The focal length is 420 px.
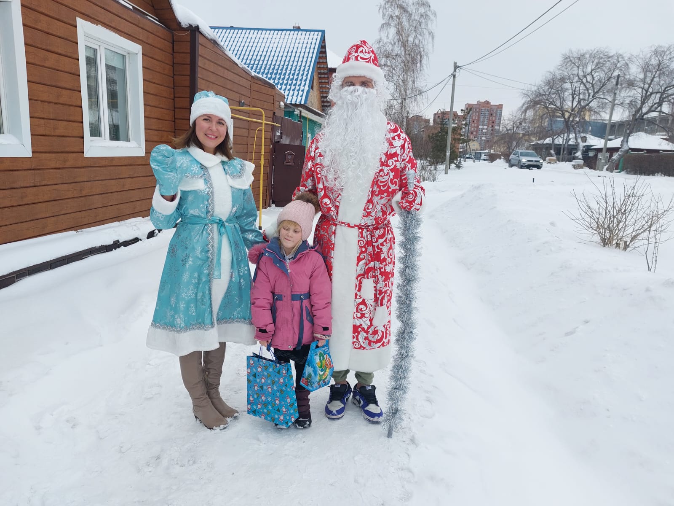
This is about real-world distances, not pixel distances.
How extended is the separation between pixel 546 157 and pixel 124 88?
4957 cm

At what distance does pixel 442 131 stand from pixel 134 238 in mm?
22385

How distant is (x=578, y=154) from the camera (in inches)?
1460

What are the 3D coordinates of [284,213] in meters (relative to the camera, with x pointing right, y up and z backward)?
(-0.26, 0.20, -2.13)

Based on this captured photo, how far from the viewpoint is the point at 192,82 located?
5.69m

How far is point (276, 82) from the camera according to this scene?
538 inches

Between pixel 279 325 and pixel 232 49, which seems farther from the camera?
pixel 232 49

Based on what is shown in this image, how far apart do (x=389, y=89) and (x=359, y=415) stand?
76.5 inches

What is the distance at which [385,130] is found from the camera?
228 centimetres

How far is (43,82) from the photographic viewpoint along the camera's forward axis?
11.9ft

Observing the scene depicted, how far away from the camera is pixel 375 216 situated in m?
2.29

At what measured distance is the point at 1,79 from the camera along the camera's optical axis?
3.31 metres

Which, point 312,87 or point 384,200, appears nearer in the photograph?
point 384,200

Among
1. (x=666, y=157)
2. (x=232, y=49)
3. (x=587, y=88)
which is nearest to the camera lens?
(x=232, y=49)

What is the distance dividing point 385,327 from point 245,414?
0.95m

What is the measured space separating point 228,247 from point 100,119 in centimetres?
339

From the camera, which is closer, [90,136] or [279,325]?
[279,325]

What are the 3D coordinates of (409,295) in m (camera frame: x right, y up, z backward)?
(0.40, -0.23, -2.31)

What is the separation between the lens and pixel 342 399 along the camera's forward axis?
2500mm

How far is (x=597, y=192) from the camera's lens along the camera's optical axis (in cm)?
1006

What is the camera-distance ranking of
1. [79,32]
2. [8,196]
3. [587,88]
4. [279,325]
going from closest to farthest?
[279,325]
[8,196]
[79,32]
[587,88]

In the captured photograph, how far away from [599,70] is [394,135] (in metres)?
40.3

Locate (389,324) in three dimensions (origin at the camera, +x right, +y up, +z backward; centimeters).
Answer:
(29, -41, -240)
